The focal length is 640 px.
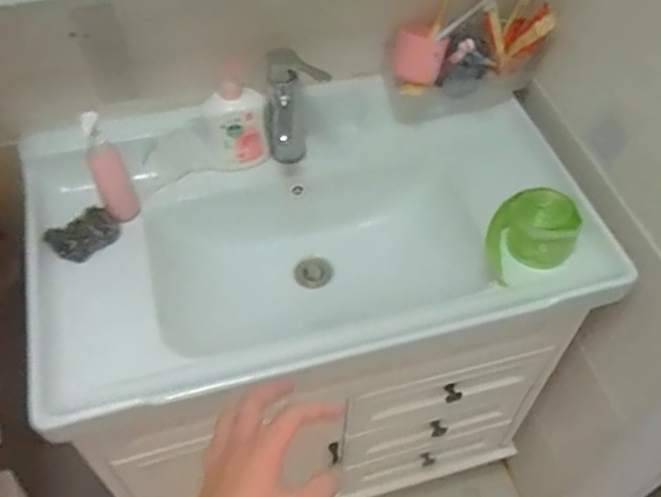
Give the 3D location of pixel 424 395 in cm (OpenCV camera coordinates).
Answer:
(15.2, 23.6, 103.5)

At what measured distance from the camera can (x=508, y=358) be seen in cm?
100.9

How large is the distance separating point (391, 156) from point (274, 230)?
9.15 inches

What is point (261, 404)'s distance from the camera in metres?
0.535

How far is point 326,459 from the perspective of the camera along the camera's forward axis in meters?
1.077

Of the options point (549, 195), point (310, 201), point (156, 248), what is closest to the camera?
point (549, 195)

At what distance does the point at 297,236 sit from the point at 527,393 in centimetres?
50.0

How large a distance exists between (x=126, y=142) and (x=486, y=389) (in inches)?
27.79

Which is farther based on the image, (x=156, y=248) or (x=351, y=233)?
(x=351, y=233)

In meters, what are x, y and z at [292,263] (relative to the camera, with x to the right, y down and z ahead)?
(-0.064, 0.026, 1.080)

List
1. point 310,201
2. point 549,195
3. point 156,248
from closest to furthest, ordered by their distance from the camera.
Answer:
1. point 549,195
2. point 156,248
3. point 310,201

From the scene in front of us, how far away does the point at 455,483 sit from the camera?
149.7 cm

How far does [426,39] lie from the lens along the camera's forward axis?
972mm

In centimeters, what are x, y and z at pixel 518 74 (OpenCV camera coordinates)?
(30.3, -28.0, 103.6)

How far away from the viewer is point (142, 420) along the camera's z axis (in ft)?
2.802

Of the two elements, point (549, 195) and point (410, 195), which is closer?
point (549, 195)

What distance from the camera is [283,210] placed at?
1.057 m

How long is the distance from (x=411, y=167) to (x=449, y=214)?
10.2 cm

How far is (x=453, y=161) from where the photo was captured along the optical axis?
1.077 metres

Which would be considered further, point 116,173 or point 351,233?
point 351,233

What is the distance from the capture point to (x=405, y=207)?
3.572 feet

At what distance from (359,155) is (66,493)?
30.15 inches

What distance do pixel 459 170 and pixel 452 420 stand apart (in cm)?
44.0
